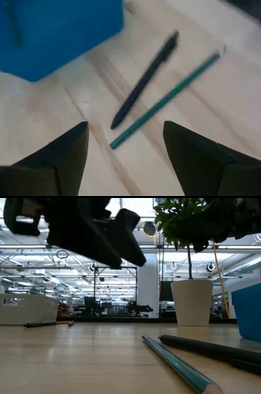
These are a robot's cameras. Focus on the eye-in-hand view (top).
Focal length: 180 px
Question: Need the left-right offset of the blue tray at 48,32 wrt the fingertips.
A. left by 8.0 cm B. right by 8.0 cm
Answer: A

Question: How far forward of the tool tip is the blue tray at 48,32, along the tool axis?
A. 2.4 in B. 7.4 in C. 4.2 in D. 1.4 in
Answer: C

